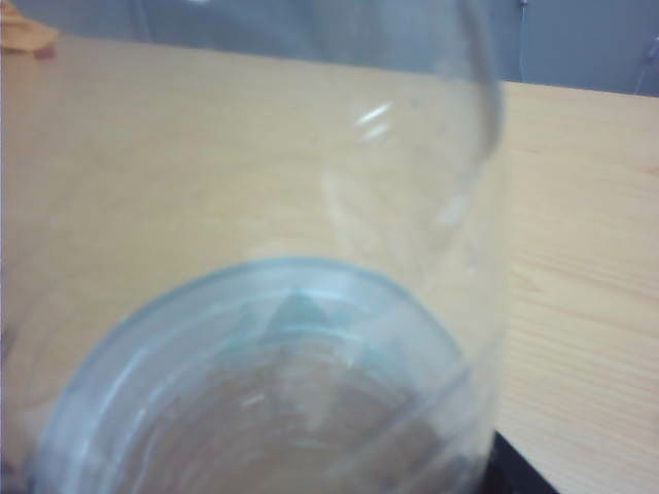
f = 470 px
> I'm trying to tell which is farther from the camera, point (566, 37) or point (531, 306). Reply in plain English.
It would be point (566, 37).
> I'm trying to tell which is farther from the camera, point (534, 345) or point (533, 40). Reply in plain English.
It would be point (533, 40).
> I'm trying to tell which is farther from the camera, point (490, 176) or point (604, 329). Reply in plain English.
It would be point (490, 176).
> Less than 50 cm between the lens and point (566, 398)? (Y/N)
Y
